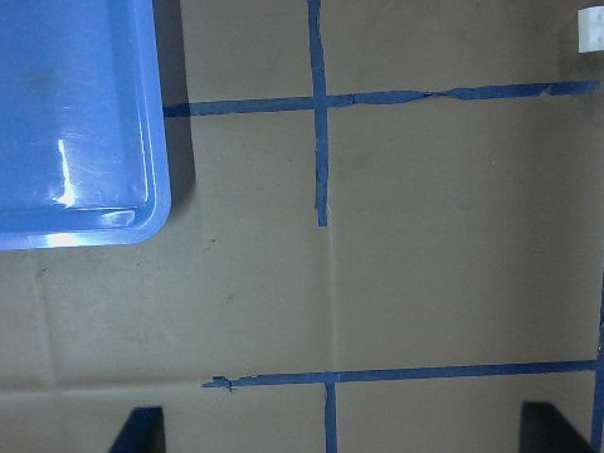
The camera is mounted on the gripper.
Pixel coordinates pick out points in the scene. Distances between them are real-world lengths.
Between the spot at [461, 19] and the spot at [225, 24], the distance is 18.2 cm.
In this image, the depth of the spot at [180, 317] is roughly 50.8 cm.
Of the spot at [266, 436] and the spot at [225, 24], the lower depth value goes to the spot at [225, 24].
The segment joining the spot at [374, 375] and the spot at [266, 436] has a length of 11.4 cm.
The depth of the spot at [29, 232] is 46.0 cm.
